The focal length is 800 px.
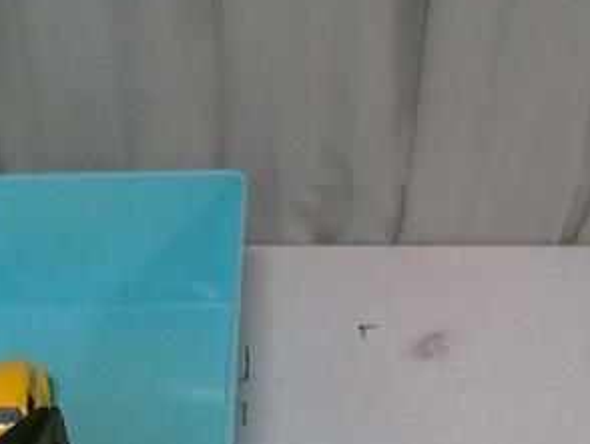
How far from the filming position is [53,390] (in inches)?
18.75

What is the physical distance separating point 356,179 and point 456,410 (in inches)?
6.46

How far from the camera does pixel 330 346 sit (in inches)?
20.67

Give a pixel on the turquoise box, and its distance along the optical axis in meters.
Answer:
(145,336), 0.520 meters

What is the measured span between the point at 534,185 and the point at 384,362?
159 millimetres

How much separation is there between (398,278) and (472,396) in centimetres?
14.0

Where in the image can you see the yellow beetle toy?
(3, 406)

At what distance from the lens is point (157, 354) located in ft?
1.655

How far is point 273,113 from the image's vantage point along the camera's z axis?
0.514 m

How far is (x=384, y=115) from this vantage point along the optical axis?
516 millimetres

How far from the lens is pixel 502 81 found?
1.668 ft

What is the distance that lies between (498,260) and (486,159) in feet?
0.390

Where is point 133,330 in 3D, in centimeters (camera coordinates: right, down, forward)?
(-10.6, 7.1, 52.7)

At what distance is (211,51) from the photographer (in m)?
0.504

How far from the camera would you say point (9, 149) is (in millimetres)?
551

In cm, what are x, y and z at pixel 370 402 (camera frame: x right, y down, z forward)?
(4.5, 10.7, 47.2)
